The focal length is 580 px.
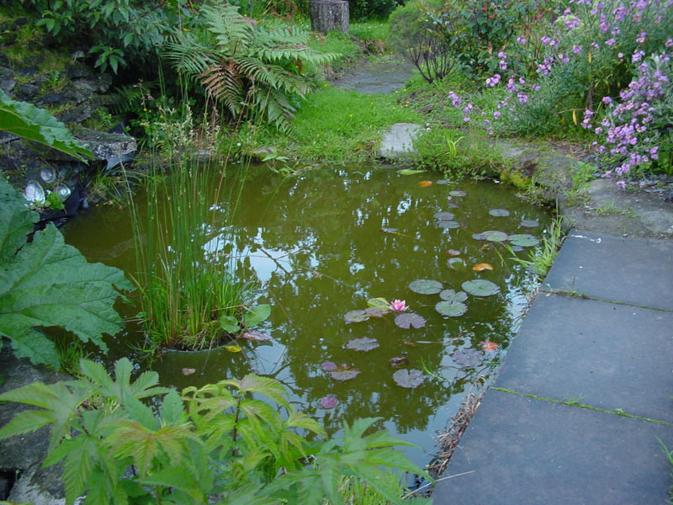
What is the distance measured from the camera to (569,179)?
12.4 ft

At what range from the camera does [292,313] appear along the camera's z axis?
2646 millimetres

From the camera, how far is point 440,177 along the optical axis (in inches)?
170

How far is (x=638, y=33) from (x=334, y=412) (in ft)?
12.0

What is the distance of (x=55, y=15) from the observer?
4.05 meters

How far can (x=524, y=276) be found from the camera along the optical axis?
9.48 ft

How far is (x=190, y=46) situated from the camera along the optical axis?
15.5 feet

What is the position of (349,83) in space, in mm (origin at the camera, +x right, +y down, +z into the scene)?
(166, -2146, 7340)

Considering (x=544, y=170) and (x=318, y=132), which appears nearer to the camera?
(x=544, y=170)

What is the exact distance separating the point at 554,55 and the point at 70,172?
3854mm

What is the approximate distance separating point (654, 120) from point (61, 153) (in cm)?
375

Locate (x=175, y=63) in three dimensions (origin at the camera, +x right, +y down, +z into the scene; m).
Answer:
(-1.30, -1.52, 4.65)

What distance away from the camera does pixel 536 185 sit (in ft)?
13.0

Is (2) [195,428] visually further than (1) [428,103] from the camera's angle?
No

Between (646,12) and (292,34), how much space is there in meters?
3.07

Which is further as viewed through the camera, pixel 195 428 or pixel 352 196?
pixel 352 196

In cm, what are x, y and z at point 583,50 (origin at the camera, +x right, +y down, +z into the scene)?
(188, -154, 440)

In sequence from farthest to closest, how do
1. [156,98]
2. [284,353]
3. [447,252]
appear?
[156,98]
[447,252]
[284,353]

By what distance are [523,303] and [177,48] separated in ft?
11.2

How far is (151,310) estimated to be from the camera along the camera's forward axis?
7.86 feet

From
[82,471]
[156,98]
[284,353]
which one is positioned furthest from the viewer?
[156,98]

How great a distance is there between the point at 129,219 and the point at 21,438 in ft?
7.57

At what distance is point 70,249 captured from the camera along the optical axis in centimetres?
207
